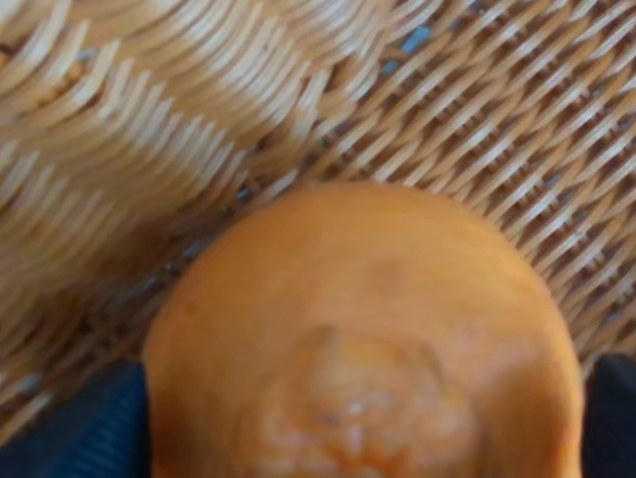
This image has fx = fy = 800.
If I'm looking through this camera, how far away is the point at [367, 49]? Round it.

Roughly 7 in

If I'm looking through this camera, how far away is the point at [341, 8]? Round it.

Roughly 6 in

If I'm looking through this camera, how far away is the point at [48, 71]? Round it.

Roughly 5 in

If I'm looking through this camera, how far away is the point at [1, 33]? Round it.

Roughly 4 in

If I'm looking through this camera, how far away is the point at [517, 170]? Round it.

Roughly 8 in

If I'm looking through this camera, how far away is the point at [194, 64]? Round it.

Roughly 6 in

